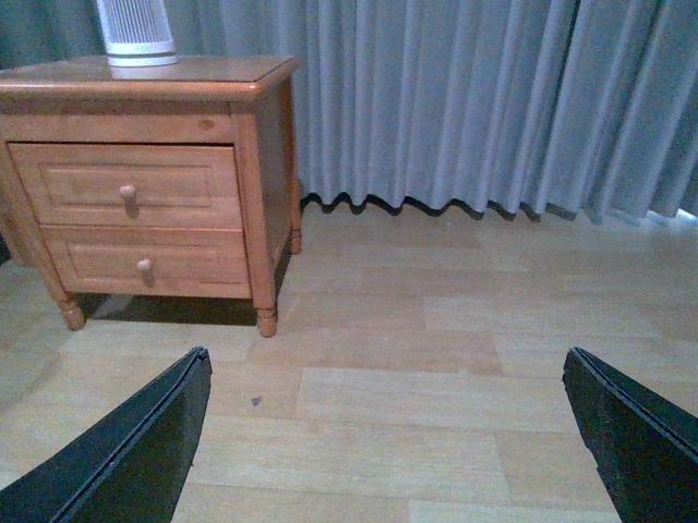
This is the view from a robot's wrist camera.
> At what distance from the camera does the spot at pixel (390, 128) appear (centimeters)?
I'd estimate 117.9 centimeters.
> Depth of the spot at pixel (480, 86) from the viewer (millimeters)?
The depth is 1139 millimeters.
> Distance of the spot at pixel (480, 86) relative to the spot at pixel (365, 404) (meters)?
Straight line: 0.870 meters.
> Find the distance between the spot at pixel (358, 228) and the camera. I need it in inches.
Maybe 54.3 inches.
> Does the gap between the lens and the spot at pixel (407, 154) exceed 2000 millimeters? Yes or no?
No
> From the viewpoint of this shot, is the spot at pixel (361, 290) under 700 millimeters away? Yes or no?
No
